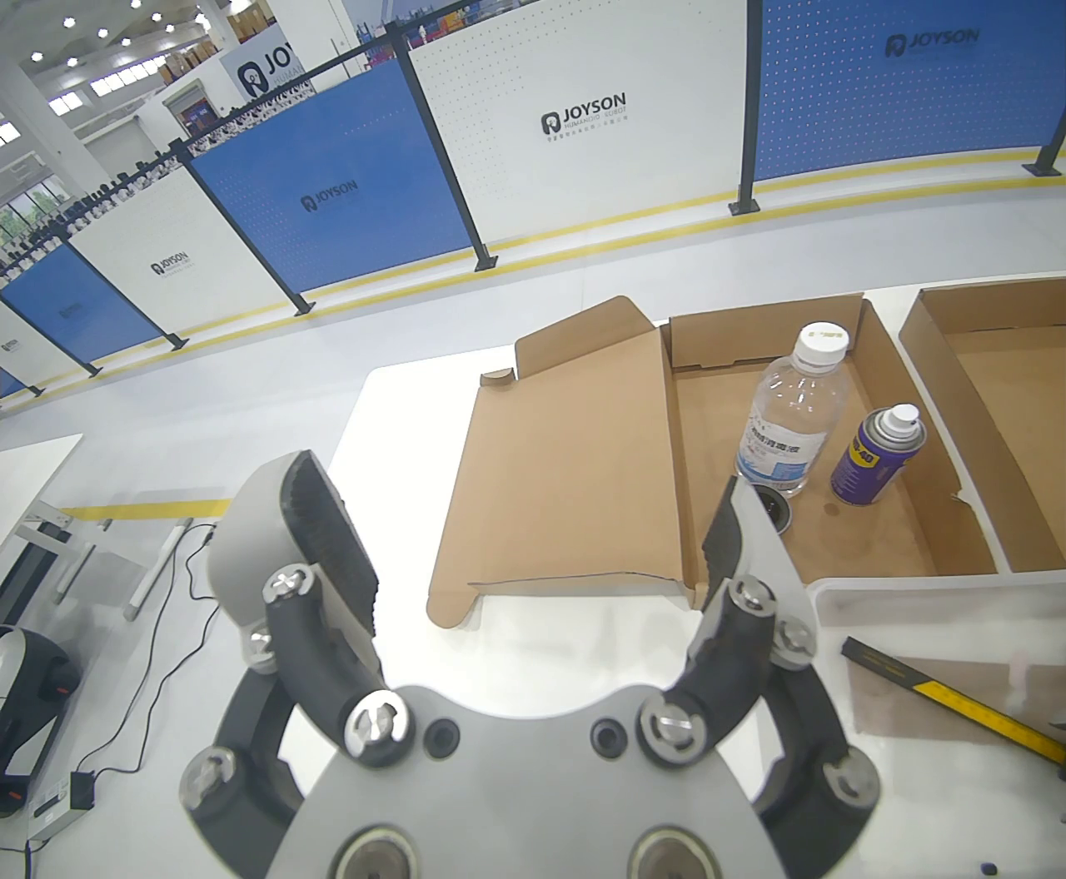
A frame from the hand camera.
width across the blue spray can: 44 millimetres.
